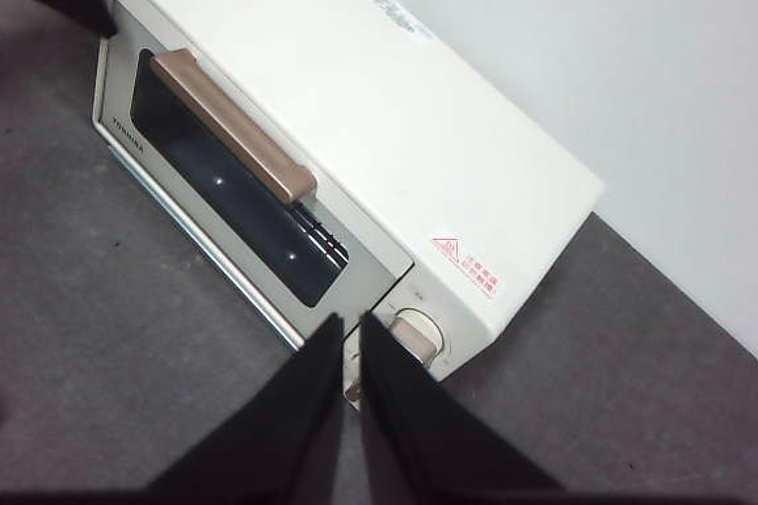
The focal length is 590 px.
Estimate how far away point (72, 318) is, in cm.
45.8
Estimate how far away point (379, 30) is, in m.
0.49
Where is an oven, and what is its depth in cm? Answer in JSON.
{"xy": [353, 110], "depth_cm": 41.5}
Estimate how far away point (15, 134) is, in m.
0.53
